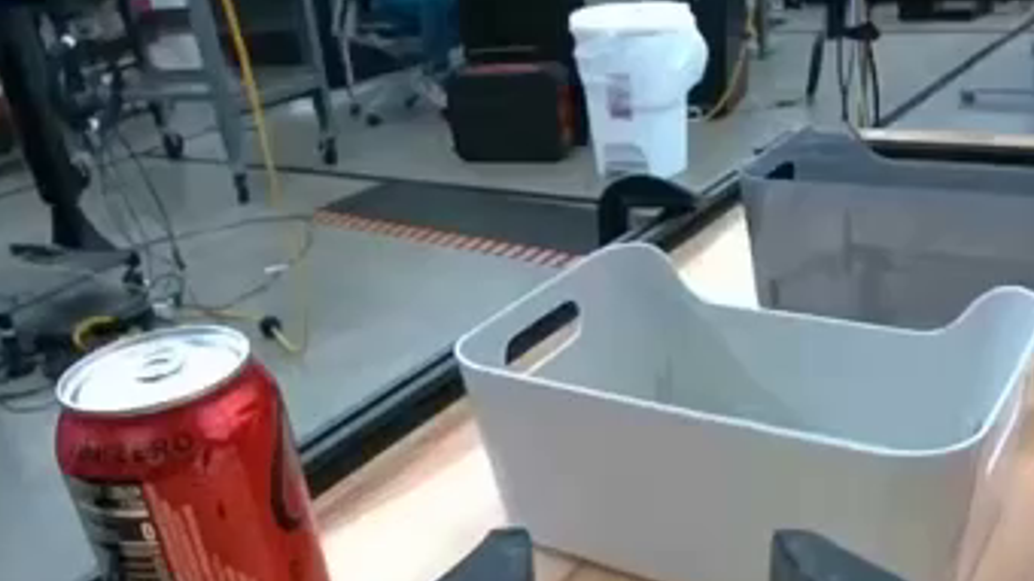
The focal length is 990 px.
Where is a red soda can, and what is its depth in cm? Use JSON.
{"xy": [174, 436], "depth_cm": 26.6}
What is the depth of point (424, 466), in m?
0.46
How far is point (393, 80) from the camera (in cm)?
532.7
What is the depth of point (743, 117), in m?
4.42
